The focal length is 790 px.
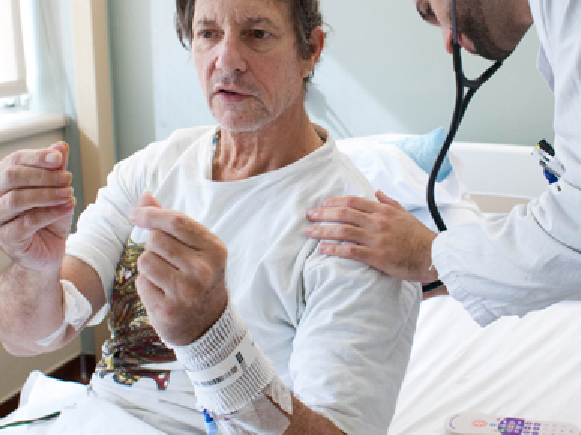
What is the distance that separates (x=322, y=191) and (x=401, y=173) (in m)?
0.96

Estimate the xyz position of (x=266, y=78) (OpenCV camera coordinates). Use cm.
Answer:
(-4, -22, 122)

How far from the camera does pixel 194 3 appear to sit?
1276 mm

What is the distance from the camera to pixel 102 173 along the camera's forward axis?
2964 mm

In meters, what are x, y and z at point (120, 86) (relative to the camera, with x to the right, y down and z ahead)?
(-0.65, -0.50, 3.03)

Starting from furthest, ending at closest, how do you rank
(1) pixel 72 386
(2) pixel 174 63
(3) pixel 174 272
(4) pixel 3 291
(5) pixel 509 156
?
(2) pixel 174 63
(5) pixel 509 156
(1) pixel 72 386
(4) pixel 3 291
(3) pixel 174 272

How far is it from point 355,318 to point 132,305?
410mm

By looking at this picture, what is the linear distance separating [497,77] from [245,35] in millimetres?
1509

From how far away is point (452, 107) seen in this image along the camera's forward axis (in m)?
2.60

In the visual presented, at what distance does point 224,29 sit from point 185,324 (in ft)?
1.78

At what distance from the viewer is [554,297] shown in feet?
3.35

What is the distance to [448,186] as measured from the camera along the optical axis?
84.4 inches

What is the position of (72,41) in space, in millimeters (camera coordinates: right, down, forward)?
(-785, -639, 2874)

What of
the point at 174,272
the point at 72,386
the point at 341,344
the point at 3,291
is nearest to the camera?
the point at 174,272

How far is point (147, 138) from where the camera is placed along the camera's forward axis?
3052 mm

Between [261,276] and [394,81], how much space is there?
5.39 ft

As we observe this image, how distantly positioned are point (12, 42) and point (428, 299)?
1.69 meters

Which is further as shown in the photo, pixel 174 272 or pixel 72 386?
pixel 72 386

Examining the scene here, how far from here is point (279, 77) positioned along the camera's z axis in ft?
4.05

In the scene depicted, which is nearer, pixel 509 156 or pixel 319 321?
pixel 319 321

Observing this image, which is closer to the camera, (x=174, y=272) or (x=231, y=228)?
(x=174, y=272)

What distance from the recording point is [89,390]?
52.8 inches

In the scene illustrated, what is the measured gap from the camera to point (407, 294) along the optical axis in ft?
3.90
